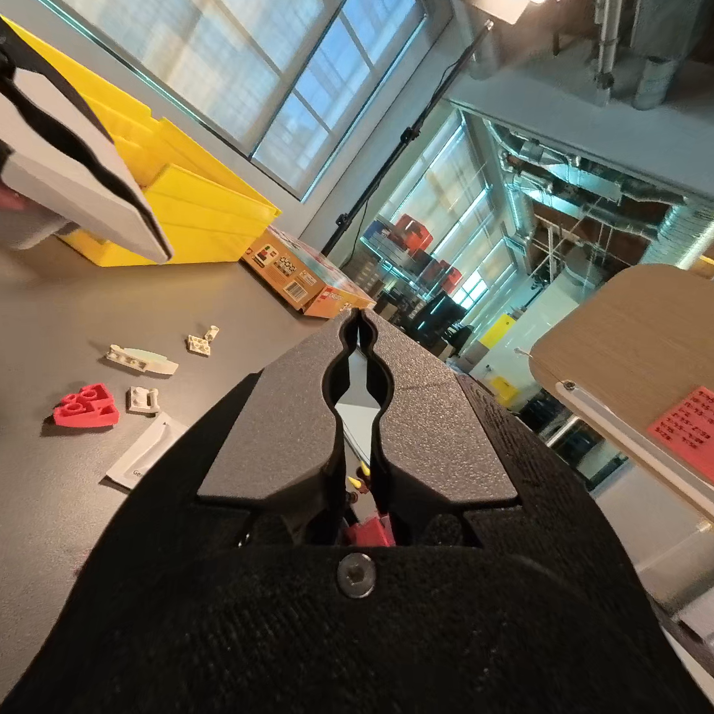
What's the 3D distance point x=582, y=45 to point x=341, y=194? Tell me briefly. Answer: Roughly 2.330 m in a straight line.
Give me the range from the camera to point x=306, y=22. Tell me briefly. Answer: That's 2.508 m.
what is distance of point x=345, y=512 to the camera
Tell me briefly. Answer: Roughly 0.219 m from the viewpoint.
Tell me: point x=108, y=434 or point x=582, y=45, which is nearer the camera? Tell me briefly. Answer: Point x=108, y=434 sits closer.
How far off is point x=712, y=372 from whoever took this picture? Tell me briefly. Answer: Depth: 0.373 m.
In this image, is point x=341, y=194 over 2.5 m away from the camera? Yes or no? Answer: Yes
